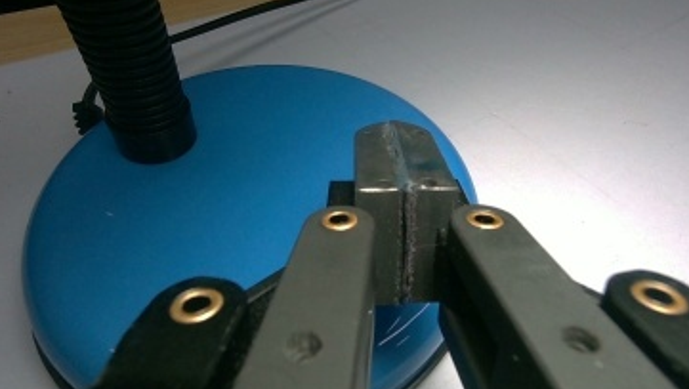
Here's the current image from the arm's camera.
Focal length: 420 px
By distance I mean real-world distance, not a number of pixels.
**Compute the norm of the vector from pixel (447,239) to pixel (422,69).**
Approximately 15.7cm.

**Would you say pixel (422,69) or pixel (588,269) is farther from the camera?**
Pixel (422,69).

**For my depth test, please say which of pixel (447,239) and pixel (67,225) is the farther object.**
Pixel (67,225).

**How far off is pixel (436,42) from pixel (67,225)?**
Approximately 19.5cm.

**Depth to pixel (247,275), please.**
Approximately 11.0cm.

